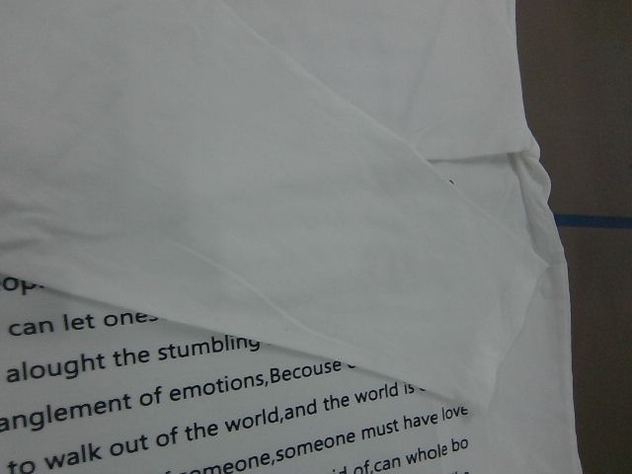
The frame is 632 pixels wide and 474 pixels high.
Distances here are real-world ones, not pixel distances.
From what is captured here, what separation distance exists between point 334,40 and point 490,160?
0.465 ft

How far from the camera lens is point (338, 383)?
28.0 centimetres

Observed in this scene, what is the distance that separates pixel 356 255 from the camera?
0.291 m

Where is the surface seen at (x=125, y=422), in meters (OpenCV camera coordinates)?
(-0.097, 0.093, 0.233)

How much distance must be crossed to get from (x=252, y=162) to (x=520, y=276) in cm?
21.8

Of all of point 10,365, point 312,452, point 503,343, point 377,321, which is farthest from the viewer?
point 503,343

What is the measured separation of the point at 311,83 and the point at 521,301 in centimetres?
22.0

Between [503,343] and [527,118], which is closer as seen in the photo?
[503,343]

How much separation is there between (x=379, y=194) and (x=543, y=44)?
0.205 meters

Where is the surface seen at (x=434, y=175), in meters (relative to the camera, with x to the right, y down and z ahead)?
(0.082, -0.045, 0.318)

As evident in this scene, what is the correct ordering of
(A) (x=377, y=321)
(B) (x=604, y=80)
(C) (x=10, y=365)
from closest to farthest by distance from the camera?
(C) (x=10, y=365), (A) (x=377, y=321), (B) (x=604, y=80)

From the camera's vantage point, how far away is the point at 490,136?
0.336 meters

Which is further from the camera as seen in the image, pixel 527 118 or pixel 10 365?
pixel 527 118

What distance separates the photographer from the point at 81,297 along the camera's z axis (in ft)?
0.746

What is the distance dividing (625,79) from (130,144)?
0.422 metres

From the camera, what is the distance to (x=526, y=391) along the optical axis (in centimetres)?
34.1

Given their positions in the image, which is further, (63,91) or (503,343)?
(503,343)

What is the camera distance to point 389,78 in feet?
1.011

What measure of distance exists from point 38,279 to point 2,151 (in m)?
0.064

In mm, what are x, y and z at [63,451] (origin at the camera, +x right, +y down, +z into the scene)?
(-123, 103, 222)

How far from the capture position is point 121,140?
0.789 ft

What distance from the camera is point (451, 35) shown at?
0.330 meters

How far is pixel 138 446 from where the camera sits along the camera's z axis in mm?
235
